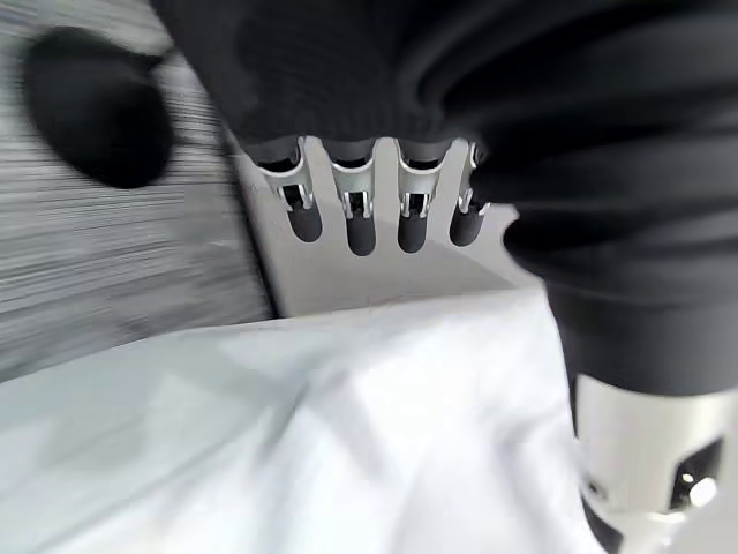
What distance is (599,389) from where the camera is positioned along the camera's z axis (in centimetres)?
7.7

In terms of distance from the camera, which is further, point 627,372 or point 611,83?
point 627,372

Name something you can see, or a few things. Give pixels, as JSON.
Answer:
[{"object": "white cloth", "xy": [345, 426]}]

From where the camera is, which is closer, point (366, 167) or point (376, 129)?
point (376, 129)

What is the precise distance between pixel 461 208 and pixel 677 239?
0.11 meters

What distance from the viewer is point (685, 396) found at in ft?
0.22

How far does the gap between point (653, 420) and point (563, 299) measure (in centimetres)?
3.0

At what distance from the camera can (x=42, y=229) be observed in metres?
0.66

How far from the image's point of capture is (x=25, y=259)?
0.64m

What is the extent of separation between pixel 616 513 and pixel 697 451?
0.086ft

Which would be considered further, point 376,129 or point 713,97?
point 376,129

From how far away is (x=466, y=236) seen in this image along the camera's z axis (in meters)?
0.17

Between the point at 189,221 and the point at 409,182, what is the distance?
0.84 m

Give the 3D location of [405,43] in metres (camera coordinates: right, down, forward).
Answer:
(0.005, -0.044, 0.063)

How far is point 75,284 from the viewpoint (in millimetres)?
700

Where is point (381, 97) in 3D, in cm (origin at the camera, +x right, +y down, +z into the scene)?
(0.1, -4.2, 7.5)

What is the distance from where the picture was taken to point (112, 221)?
73.8 cm

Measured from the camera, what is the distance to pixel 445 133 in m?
0.07
